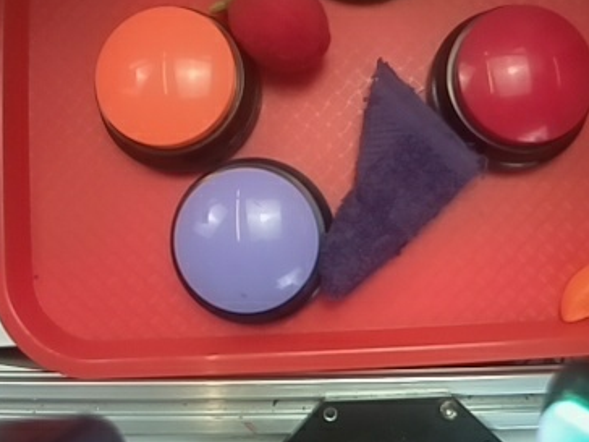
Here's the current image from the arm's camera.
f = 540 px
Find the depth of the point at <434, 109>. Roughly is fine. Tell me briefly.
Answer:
Its depth is about 28 cm.
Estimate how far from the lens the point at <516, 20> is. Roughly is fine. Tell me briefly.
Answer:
Around 26 cm.
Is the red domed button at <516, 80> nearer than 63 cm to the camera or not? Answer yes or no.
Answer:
yes
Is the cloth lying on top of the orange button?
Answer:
No, it isn't.
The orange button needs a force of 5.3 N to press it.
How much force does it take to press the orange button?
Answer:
5.3 N
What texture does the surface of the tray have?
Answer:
The tray has a fine raised crisscross, basket-weave-like texture.
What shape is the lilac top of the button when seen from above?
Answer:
Round, like a circle
